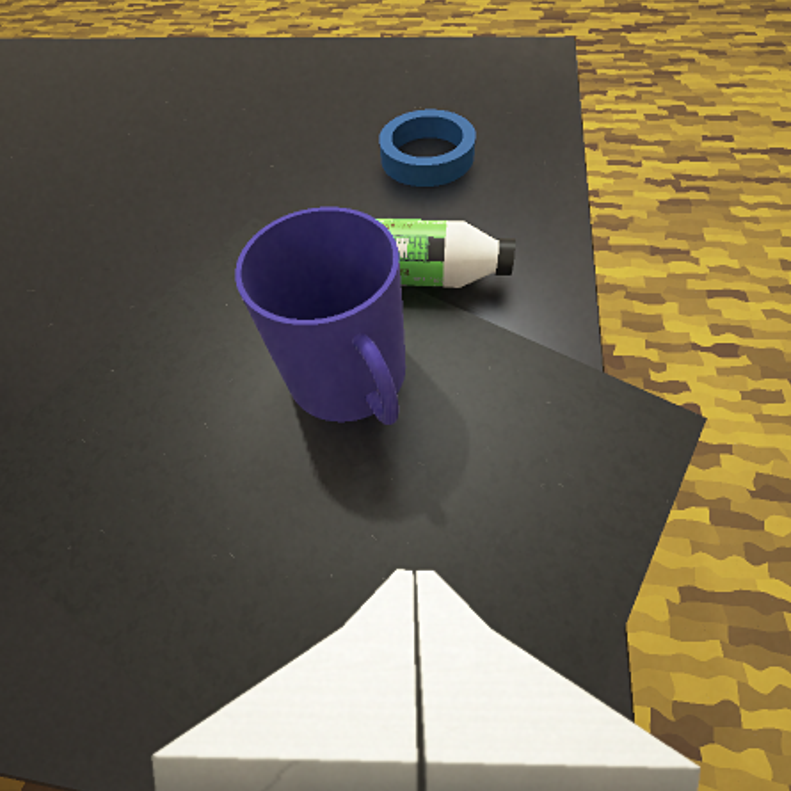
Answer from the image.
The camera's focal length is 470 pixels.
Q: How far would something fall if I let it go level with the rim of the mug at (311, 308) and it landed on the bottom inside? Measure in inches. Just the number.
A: 4.4
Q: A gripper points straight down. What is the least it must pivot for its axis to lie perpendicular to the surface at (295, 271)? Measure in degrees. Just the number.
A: 90
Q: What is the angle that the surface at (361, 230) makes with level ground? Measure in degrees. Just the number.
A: 90
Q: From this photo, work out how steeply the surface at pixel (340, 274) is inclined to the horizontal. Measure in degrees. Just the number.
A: 90
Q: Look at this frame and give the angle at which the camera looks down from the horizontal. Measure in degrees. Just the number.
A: 59
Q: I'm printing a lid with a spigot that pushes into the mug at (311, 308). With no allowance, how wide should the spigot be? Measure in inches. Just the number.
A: 3.6
